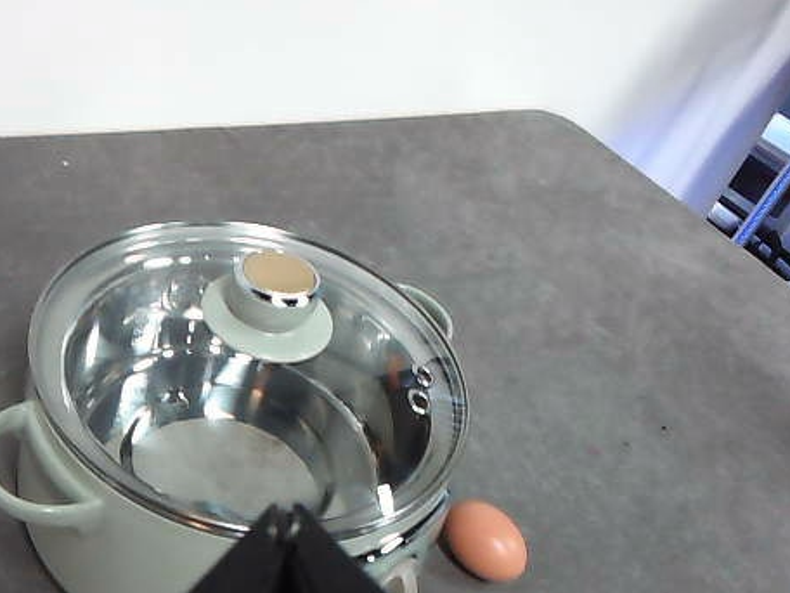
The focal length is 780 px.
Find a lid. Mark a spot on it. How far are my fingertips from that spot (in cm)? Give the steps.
Where the fingertips would meet: pixel (284, 531), depth: about 13.3 cm
Lid: pixel (165, 375), depth: about 50.1 cm
Ahead = object depth - fingertip depth = 50.1 - 13.3 = 36.8 cm
Right of the fingertips: about -7.6 cm
Down from the fingertips: about -2.5 cm
Straight-line distance = sqrt(ahead^2 + right^2 + down^2) = sqrt(36.8^2 + (-7.6)^2 + (-2.5)^2) = 37.7 cm
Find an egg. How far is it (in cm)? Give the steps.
Position in the image: (485, 540)
Edge pixels: (462, 564), (508, 518)
Size in the image = sqrt((508 - 462)^2 + (564 - 518)^2) = 65 px
Real size: about 4.3 cm
Distance from the camera = focal length * real size / size in the image = 780 * 4.3 / 65 = 51.6 cm
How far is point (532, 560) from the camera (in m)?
0.547
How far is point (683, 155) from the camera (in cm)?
144.4
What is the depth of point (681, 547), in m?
0.587
